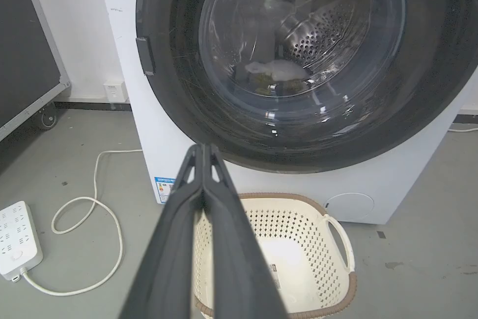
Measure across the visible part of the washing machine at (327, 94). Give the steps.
Physical span ≈ 59.8 cm
Endpoints: (128, 94), (467, 94)
Apparent span = 467 − 128 = 339 px
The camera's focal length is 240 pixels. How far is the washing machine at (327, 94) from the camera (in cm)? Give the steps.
Depth = focal length × physical span / apparent span = 240 × 59.8 / 339 = 42.3 cm
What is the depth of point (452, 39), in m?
0.30
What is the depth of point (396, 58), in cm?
34.6
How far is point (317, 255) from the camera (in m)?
0.52
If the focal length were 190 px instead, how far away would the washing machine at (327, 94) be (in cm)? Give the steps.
Depth = focal length × physical span / apparent span = 190 × 59.8 / 339 = 33.5 cm
